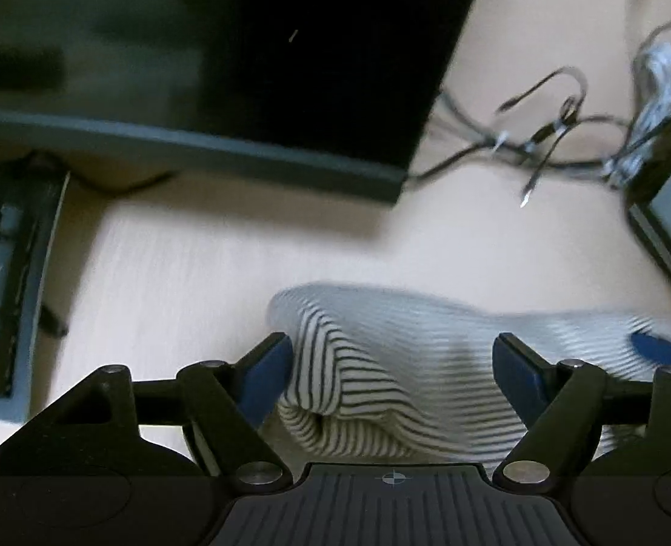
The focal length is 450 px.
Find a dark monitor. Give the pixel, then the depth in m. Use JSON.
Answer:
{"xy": [208, 0], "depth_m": 0.138}

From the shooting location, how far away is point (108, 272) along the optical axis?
243 mm

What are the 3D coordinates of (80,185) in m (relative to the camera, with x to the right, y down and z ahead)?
(-0.179, -0.056, 0.275)

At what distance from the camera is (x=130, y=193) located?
0.933 feet

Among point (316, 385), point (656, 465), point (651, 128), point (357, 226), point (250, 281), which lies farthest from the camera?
point (651, 128)

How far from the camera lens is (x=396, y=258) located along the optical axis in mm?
314

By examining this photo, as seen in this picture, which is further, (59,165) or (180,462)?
(59,165)

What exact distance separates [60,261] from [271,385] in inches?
7.42

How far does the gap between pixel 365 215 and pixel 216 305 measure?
137 mm

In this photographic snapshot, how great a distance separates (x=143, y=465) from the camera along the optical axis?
0.063 meters

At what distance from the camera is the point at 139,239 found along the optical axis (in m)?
0.265

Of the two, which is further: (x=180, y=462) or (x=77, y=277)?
(x=77, y=277)

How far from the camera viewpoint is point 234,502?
5.9 centimetres

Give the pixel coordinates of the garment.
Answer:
[365,377]

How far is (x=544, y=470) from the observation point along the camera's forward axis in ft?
0.198

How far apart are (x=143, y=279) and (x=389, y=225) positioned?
18.0cm

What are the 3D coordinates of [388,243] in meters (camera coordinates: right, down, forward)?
(0.037, -0.021, 0.322)

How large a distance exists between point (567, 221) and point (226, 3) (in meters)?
0.387

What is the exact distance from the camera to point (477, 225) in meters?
0.363
